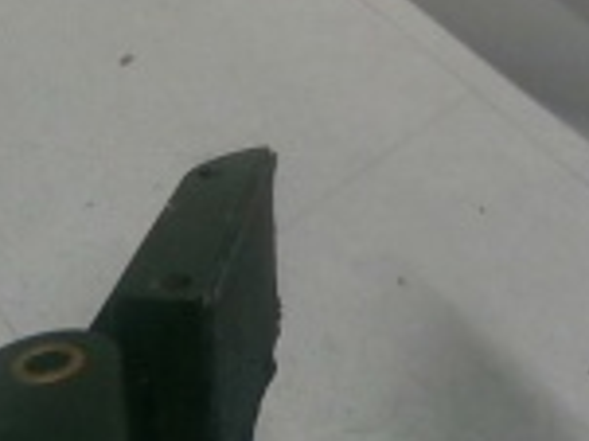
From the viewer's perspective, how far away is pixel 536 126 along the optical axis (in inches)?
6.24

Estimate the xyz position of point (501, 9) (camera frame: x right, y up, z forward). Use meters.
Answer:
(0.044, 0.045, 0.175)

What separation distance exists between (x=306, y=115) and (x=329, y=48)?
0.018 metres

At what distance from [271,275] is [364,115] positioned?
0.243 feet

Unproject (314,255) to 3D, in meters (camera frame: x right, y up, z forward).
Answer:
(0.004, -0.006, 0.147)

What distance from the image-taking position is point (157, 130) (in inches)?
6.38

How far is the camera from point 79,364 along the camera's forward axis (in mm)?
69

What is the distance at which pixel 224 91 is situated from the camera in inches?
6.55

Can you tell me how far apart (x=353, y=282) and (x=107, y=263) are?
0.042 metres

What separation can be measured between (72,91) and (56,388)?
0.363 ft

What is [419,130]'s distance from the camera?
0.522 ft

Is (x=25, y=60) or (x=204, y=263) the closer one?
(x=204, y=263)

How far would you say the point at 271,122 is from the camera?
0.530 feet

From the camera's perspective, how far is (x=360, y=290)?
14.3cm

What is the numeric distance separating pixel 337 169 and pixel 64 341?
0.090 metres

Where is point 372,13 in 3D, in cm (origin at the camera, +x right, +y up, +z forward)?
(1.7, 4.4, 17.6)

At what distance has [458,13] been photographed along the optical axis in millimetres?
175

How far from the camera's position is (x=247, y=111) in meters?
0.163

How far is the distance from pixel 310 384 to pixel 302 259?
0.022 metres
